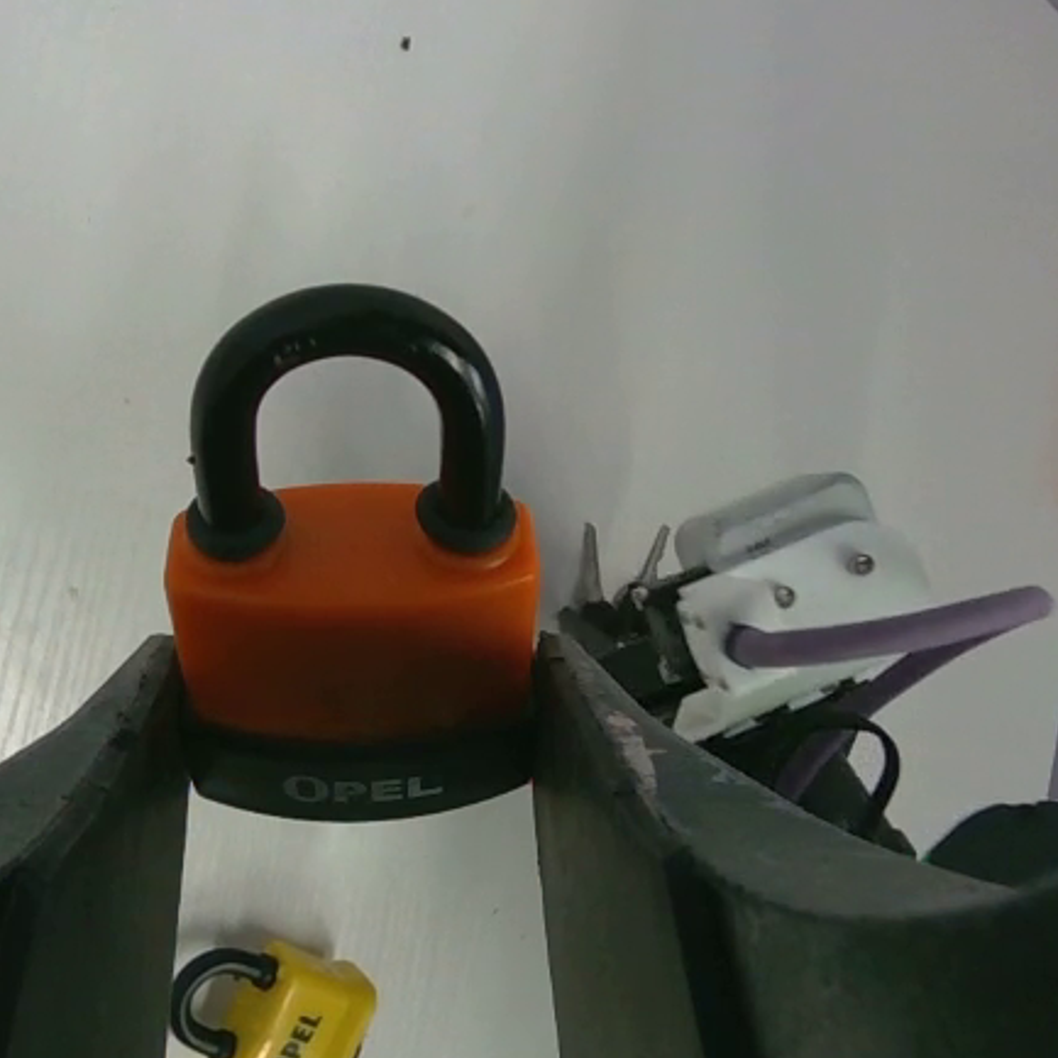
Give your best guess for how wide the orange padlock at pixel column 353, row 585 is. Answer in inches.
I'd say 1.7 in.
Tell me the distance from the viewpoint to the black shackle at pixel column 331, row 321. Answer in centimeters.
The camera is 10.5 cm from the black shackle at pixel column 331, row 321.
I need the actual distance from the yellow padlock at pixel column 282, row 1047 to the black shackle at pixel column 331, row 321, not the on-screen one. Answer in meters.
Straight line: 0.290 m.
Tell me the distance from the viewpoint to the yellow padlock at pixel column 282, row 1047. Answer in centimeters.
It's roughly 32.8 cm from the lens.
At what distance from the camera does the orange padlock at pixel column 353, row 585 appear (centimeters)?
12.1 cm.
